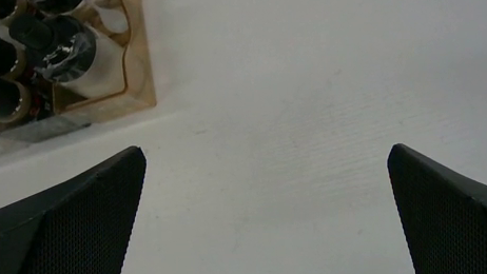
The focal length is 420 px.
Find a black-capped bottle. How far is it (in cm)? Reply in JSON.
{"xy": [71, 55], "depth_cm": 34.8}
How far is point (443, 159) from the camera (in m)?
0.366
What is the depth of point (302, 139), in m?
0.399
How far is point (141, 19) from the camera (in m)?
0.472
